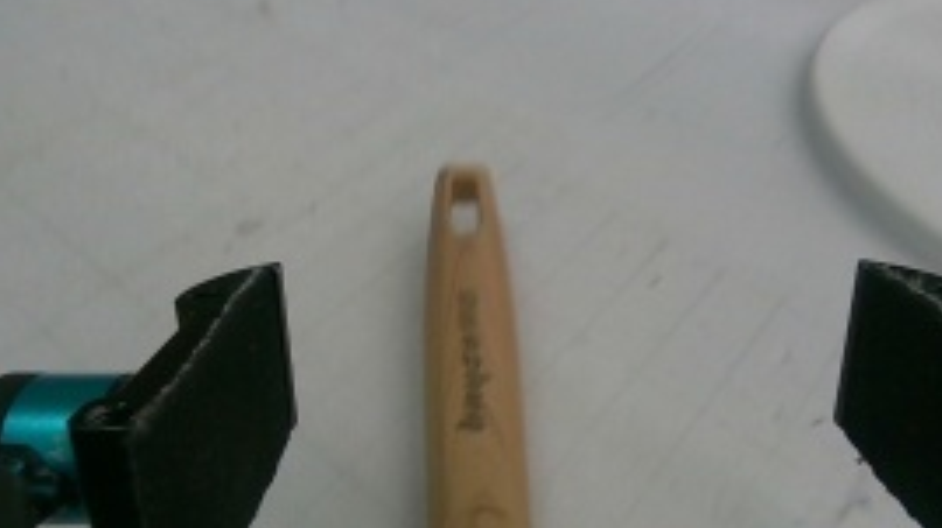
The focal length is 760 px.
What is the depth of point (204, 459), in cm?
7.5
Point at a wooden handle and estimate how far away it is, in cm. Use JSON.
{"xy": [474, 389], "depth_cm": 17.4}
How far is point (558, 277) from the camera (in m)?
0.227
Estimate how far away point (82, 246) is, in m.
0.234
